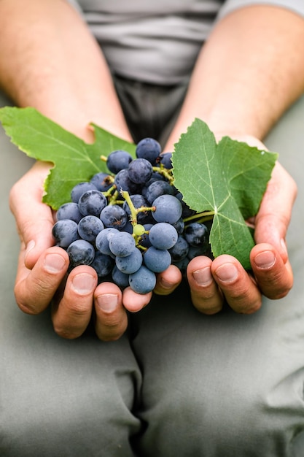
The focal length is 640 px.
For a 3 cm opening, is the single grape located at (162,235) narrow enough?
Yep.
4 cm wide hole, the dark blue grape located at (167,209) pass or not
Yep.
the bunch of grapes how wide
Approx. 9.1 cm.
i need the depth for the single grape located at (162,235)
Approx. 36.2 cm.
From the camera, how far is the bunch of grapes?
Approx. 37.5 cm.
